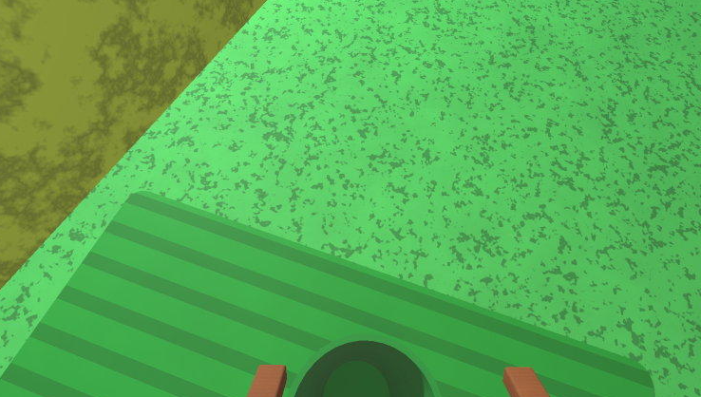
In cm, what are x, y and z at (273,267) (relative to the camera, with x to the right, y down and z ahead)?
(-5.9, 5.3, 25.2)

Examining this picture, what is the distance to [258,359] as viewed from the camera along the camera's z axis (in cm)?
22.5

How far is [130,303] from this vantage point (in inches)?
9.38

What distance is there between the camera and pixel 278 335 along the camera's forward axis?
23.2cm

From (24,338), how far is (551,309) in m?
0.375

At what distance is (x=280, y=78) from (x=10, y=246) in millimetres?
482

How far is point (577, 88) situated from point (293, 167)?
305mm

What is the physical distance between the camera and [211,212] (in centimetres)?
27.1

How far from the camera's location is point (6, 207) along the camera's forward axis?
1.500ft

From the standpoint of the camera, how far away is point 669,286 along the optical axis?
0.255 meters

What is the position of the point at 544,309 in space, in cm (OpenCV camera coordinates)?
(14.7, 8.4, 24.5)

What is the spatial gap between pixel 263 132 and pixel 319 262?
0.134 meters

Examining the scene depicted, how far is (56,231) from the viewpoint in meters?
0.261

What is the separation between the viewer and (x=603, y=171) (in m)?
0.299

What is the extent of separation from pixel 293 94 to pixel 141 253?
0.627 feet

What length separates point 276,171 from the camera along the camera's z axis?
11.37 inches

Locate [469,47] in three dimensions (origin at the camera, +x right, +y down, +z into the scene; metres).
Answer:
(0.131, -0.165, 0.361)
